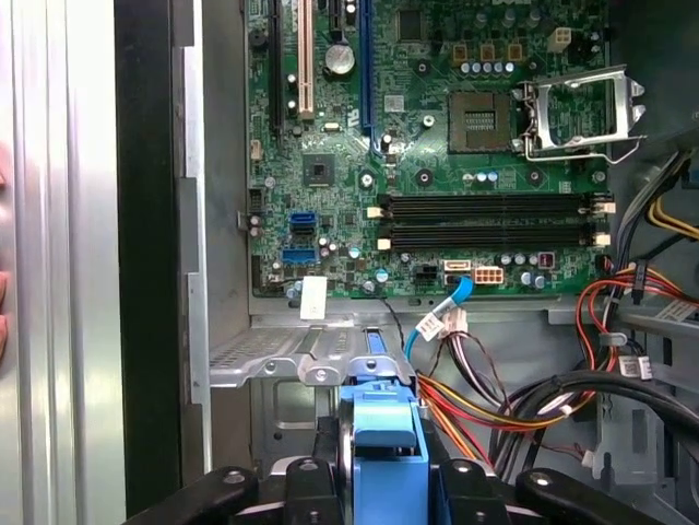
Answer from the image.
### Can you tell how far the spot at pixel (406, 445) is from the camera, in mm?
119 millimeters

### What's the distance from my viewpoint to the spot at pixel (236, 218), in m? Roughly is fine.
0.27 meters

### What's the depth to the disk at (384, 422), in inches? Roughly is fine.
5 inches

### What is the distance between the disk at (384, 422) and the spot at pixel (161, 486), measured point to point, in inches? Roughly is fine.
3 inches

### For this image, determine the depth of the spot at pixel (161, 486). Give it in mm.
141 millimeters

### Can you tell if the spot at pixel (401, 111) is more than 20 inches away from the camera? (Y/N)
N

